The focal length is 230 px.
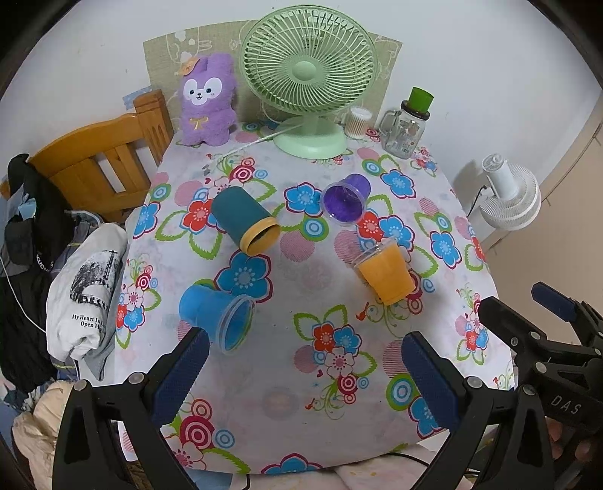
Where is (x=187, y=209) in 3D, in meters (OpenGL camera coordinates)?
(-0.210, 0.096, -0.375)

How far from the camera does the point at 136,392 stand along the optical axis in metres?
0.056

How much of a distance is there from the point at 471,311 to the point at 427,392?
1.216ft

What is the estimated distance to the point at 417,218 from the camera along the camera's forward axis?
42.0 cm

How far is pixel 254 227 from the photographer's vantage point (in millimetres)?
304

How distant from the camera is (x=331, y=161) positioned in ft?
1.533

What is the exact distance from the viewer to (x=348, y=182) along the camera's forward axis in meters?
0.350

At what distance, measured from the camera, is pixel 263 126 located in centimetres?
51.0

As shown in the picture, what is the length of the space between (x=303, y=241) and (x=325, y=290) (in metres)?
0.088

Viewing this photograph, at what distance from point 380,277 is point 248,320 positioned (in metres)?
0.188

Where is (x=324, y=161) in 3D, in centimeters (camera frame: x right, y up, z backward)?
(4.5, 21.8, -46.4)

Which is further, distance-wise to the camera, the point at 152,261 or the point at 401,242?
the point at 401,242

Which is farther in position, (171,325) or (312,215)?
(312,215)

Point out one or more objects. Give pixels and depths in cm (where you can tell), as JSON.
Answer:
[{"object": "green desk fan", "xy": [309, 83], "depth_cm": 27.3}, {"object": "orange cup", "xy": [384, 273], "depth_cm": 29.9}, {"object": "wooden chair", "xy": [81, 178]}, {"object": "blue cup", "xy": [214, 314], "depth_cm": 23.5}, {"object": "purple cup", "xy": [345, 199], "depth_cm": 39.5}, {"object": "green cap", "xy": [420, 100], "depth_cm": 36.6}]

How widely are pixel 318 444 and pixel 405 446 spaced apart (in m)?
0.132

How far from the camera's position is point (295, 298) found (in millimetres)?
324

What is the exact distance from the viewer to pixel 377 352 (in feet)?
0.982

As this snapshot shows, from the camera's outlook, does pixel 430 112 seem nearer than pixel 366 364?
No
